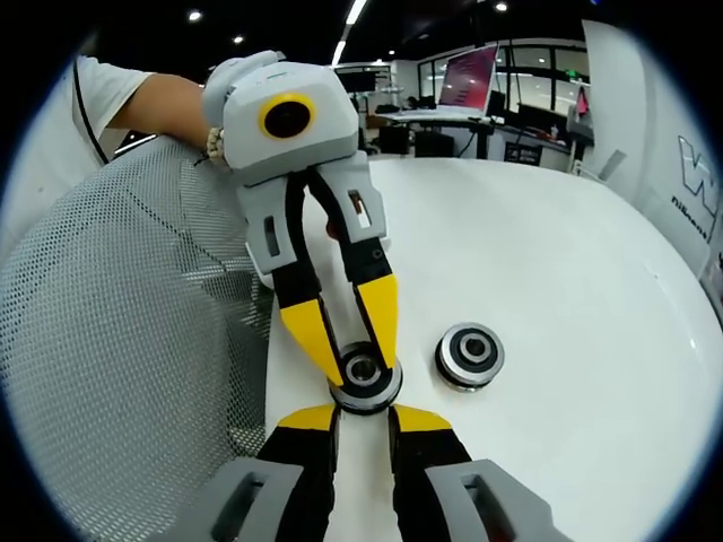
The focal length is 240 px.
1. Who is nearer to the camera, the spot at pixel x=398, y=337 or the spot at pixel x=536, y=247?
the spot at pixel x=398, y=337
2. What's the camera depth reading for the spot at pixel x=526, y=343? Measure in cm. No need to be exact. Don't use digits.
fifteen centimetres
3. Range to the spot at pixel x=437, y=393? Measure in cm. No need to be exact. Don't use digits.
thirteen centimetres
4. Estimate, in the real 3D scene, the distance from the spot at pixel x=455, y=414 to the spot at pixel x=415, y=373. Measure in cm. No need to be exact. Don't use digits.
four centimetres
